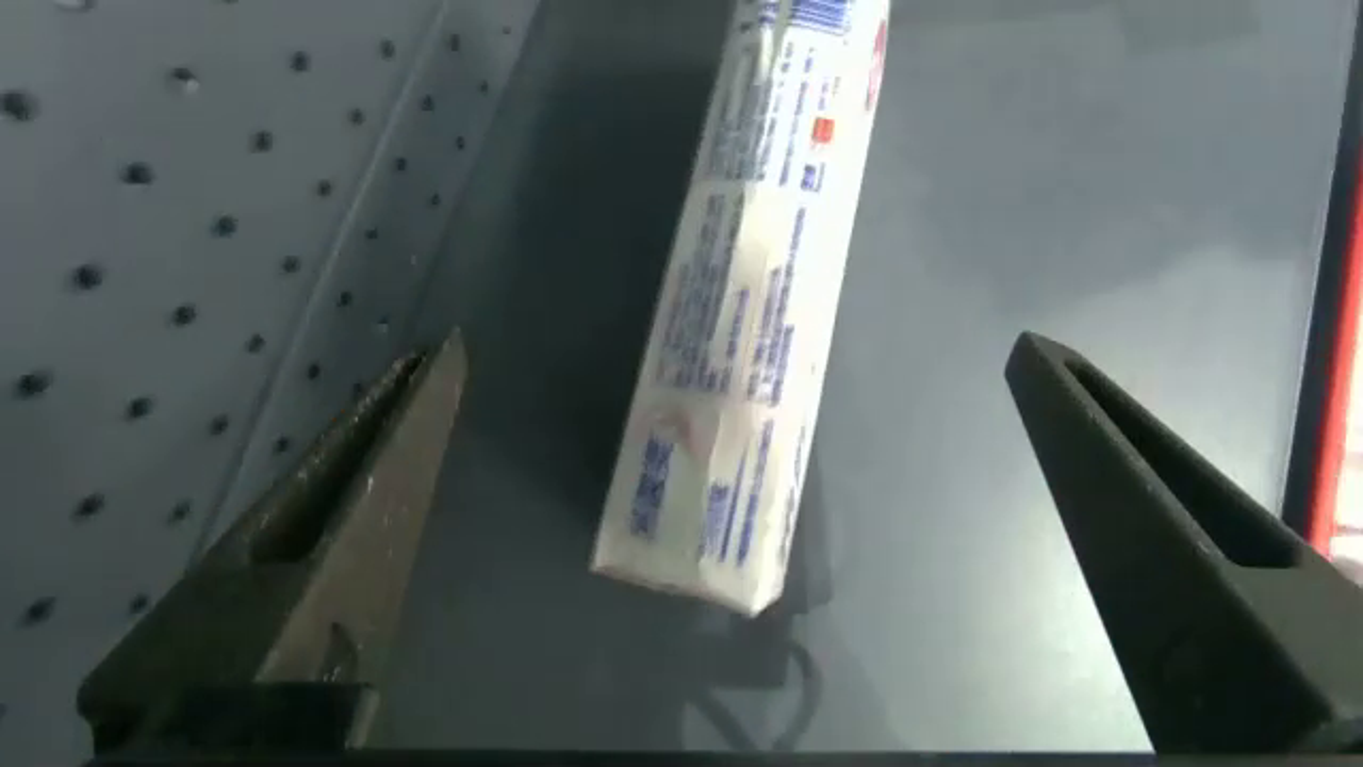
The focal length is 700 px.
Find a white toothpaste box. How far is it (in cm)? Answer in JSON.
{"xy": [744, 320], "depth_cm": 16.1}
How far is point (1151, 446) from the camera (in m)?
0.098
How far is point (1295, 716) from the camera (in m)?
0.067
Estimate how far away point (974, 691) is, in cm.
18.9
